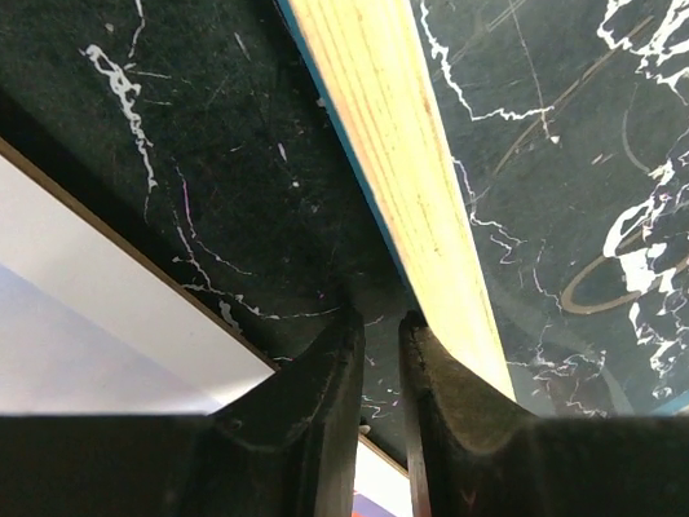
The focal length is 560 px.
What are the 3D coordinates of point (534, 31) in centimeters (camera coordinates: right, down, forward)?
(3.8, -4.5, 10.8)

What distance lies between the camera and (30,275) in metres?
0.106

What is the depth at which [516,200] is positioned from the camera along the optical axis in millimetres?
139

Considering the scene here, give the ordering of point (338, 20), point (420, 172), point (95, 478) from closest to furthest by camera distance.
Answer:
1. point (95, 478)
2. point (338, 20)
3. point (420, 172)

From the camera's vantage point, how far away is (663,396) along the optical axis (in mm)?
269

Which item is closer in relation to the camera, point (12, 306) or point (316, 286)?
point (12, 306)

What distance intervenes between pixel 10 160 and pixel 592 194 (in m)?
0.133

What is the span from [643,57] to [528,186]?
39 mm

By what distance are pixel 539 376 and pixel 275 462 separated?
185 mm

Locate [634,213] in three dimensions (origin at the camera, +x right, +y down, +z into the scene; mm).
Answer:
(87, -13, 160)

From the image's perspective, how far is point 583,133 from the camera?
0.131m

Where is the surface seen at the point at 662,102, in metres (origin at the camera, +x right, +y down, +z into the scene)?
(0.080, -0.039, 0.133)

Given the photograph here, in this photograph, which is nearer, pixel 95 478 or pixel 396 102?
pixel 95 478

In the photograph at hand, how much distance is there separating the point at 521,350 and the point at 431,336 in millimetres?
86

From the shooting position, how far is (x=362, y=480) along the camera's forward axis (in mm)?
203

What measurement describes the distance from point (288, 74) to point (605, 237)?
113 millimetres

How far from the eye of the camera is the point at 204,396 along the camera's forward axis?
5.60 inches

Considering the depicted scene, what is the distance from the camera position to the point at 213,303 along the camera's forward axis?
0.426 feet

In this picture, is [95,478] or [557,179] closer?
[95,478]

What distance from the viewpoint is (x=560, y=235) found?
15.5cm

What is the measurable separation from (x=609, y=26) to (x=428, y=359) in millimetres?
80

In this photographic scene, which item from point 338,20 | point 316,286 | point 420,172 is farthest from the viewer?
point 316,286

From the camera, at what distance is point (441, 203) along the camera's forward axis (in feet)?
0.405
